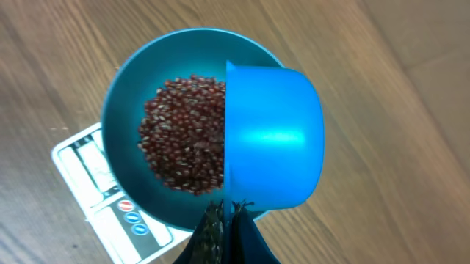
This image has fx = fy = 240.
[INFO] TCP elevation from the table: 8 inches
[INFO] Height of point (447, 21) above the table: 3 inches
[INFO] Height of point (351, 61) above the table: 0 inches
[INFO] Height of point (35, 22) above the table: 0 inches
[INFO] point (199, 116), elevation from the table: 2 inches
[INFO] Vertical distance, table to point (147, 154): 2 inches
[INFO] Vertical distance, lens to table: 12 inches
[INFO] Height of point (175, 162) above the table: 2 inches
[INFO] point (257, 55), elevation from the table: 4 inches
